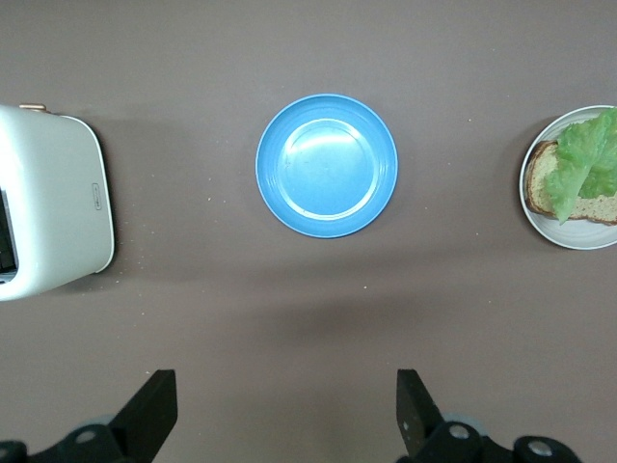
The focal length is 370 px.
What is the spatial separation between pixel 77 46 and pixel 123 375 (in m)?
0.51

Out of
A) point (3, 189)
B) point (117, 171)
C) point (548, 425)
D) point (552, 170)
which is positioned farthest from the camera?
point (548, 425)

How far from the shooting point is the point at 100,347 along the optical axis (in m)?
0.60

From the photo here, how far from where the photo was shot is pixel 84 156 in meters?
0.50

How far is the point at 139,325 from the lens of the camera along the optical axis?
0.60 m

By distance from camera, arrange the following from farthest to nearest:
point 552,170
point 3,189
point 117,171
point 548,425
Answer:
point 548,425
point 117,171
point 552,170
point 3,189

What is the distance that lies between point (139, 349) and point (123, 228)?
0.20 m

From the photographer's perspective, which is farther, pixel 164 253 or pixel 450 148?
pixel 164 253

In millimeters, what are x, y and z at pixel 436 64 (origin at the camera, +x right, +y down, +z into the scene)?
(175, -241, 522)

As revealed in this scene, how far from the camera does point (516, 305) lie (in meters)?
0.57

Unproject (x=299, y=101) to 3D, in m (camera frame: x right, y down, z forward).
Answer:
(-0.017, -0.184, 0.512)

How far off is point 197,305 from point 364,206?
0.30 m

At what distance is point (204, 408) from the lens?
617mm

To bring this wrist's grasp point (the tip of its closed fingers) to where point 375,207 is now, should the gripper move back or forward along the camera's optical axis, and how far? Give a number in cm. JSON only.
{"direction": "forward", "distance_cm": 37.6}

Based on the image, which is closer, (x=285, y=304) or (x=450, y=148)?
(x=450, y=148)

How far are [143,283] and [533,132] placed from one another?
628mm

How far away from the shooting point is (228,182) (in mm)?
556

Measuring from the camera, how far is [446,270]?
568 millimetres

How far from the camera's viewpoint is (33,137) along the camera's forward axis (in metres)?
0.42

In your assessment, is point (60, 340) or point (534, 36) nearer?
point (534, 36)

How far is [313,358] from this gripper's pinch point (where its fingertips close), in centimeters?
45.2

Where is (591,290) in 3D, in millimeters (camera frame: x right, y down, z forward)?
(428, 84, 566)

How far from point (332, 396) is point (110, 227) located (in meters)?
0.43

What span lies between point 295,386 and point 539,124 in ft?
1.78

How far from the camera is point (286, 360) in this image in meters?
0.60

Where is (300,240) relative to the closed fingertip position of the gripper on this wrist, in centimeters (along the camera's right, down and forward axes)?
(-0.7, -5.5, 40.3)

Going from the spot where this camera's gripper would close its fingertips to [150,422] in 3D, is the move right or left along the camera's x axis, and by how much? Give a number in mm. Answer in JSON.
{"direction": "left", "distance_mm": 44}
